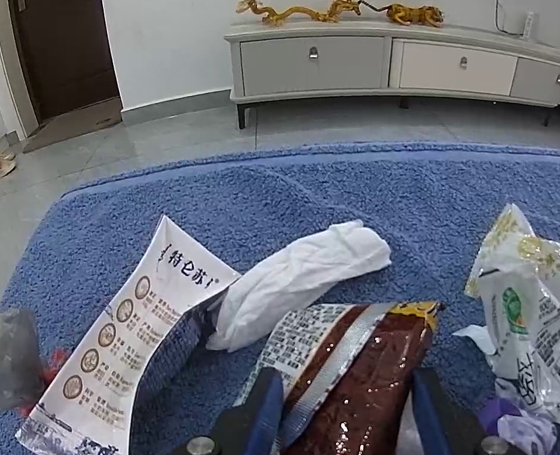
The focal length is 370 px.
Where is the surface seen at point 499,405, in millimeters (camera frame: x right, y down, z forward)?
(91, 74, 121)

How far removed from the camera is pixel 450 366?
0.530 ft

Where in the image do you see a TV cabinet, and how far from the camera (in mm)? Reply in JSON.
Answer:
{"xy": [401, 63], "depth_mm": 1353}

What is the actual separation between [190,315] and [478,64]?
166.1 cm

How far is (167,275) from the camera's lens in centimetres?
17.4

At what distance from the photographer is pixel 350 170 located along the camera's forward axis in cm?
30.3

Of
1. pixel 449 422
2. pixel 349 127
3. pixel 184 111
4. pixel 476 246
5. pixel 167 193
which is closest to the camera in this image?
pixel 449 422

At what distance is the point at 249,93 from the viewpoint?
1411mm

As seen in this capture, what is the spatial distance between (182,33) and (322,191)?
1563 millimetres

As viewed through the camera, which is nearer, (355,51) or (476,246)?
(476,246)

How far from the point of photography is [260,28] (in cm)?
131.5

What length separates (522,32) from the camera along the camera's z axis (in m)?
1.44

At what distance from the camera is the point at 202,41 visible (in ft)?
4.98

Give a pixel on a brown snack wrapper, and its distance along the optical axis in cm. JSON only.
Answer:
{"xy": [347, 440], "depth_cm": 9.1}

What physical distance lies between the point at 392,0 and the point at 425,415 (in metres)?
1.77

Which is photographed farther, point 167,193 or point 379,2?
point 379,2

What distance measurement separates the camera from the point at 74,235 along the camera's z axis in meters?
0.28

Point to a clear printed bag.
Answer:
(551, 356)

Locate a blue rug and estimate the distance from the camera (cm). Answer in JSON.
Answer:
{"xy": [413, 200], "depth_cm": 26.8}

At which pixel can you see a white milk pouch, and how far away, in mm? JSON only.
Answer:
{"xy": [126, 350], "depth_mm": 147}

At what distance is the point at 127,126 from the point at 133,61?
0.34m

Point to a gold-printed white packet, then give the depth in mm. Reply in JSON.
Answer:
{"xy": [527, 248], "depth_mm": 171}

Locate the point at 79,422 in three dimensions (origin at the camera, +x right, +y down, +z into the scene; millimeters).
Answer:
(-88, 75, 121)
